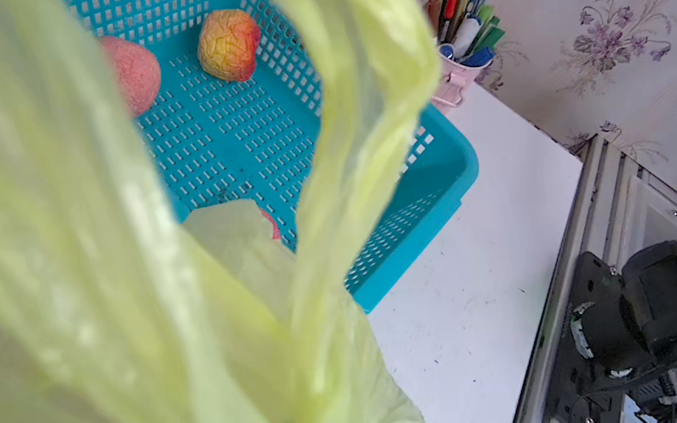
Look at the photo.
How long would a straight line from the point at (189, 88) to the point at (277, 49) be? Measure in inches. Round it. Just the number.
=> 4
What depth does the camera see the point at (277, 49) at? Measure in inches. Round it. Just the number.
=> 21
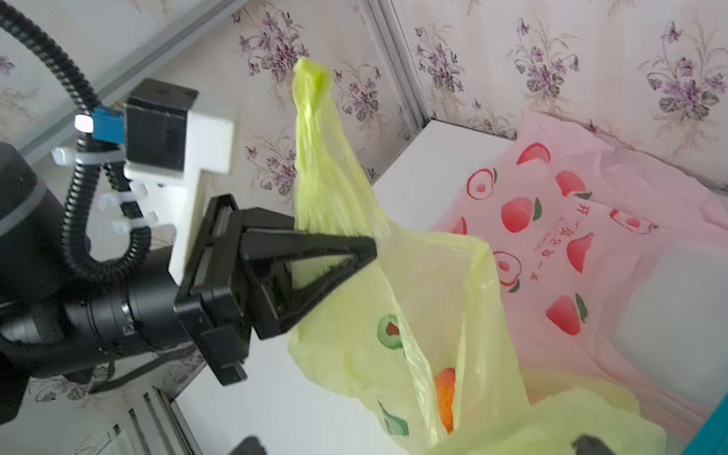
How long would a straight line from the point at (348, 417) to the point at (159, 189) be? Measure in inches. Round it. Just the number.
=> 17
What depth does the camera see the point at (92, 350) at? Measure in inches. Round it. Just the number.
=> 10
